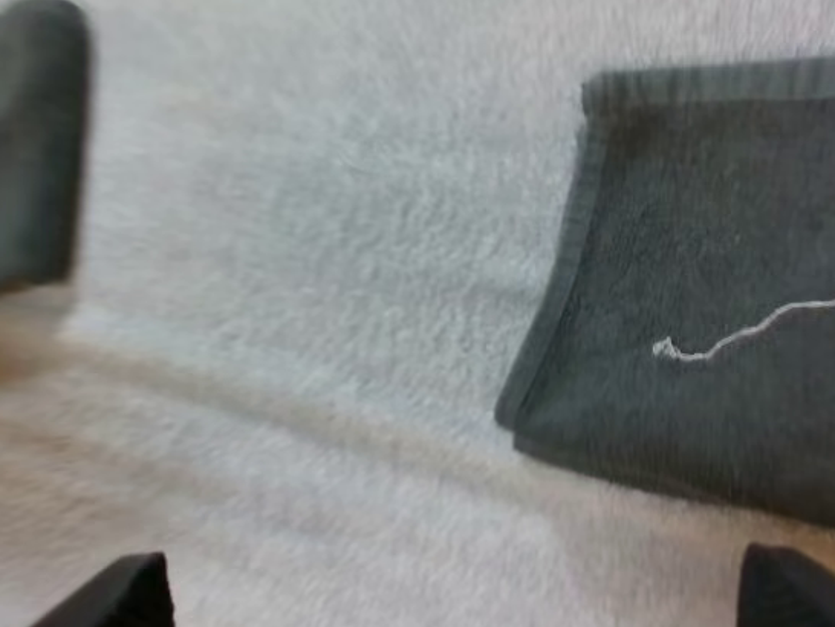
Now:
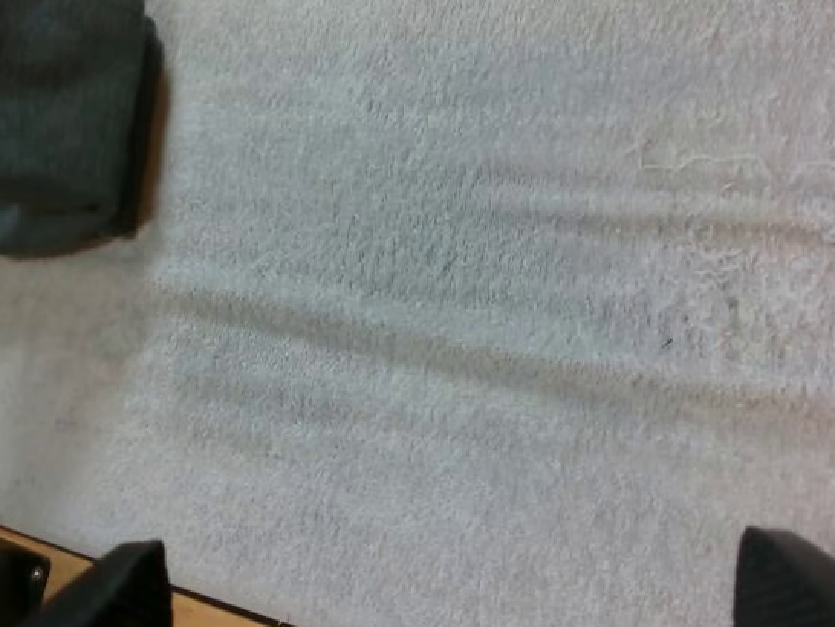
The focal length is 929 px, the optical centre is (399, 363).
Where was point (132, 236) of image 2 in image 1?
[61, 281]
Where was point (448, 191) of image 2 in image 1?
[460, 262]
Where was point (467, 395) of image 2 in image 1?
[494, 520]
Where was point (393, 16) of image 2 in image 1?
[382, 29]
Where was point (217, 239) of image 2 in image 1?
[173, 295]
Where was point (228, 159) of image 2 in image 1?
[181, 195]
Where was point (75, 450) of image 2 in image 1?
[12, 539]
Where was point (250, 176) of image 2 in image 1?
[209, 219]
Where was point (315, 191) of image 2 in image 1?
[292, 246]
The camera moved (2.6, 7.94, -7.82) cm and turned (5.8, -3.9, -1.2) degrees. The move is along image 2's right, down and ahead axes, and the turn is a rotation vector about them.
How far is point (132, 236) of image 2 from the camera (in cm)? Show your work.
Match in image 1: (61, 281)
Lens distortion: small
Without the rotation = (61, 281) rotated by (-5.8, 3.9, 1.2) degrees = (133, 370)
Shift in y = 370 − 236 = 134 px
Pixels from centre = 370 − 363 = 7 px
Depth = (focal length × move down − pixels from centre × move ahead) ÷ shift = (929 × 7.94 − 7 × (-7.82)) ÷ 134 = (7376.26 − (-54.74)) ÷ 134 = 7431 ÷ 134 = 55.5 cm
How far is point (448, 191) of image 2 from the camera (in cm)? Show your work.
Match in image 1: (460, 262)
Lens distortion: small
Without the rotation = (460, 262) rotated by (-5.8, 3.9, 1.2) degrees = (525, 358)
Shift in y = 358 − 191 = 167 px
Pixels from centre = 358 − 363 = -5 px
Depth = (focal length × move down − pixels from centre × move ahead) ÷ shift = (929 × 7.94 − (-5) × (-7.82)) ÷ 167 = (7376.26 − 39.1) ÷ 167 = 7337.16 ÷ 167 = 43.9 cm
